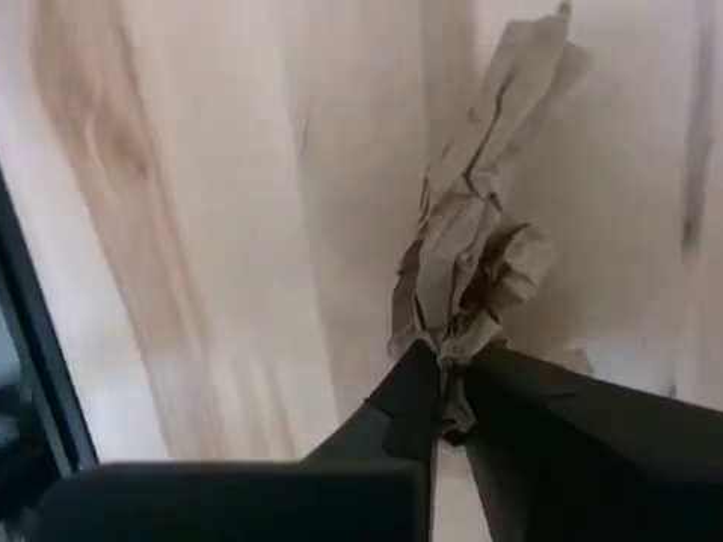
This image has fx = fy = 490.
Input: How far back from the lens is the crumpled brown paper wad at pixel (477,242) (centimetres)?
Output: 10
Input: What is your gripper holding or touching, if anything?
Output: Crumpled brown paper
Input: From this vantage point, how far off is the spot at (141,341) (centimetres)?
Output: 15
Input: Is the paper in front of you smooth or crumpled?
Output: Crumpled
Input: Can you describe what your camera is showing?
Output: Dark gripper fingers are at a crumpled strip of brown paper on a pale wooden surface, with a dark edge at the left.
Input: What's the camera depth reading for the pale wooden counter at pixel (215,225) (centimetres)?
Output: 13
